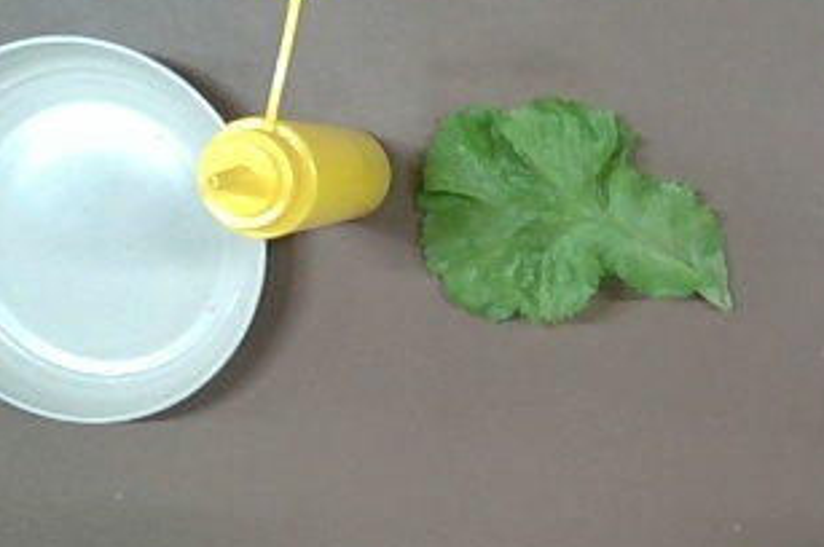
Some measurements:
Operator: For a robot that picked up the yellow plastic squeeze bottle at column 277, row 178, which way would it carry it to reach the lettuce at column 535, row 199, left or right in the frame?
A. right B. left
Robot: A
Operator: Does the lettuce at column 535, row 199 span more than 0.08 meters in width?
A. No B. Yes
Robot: B
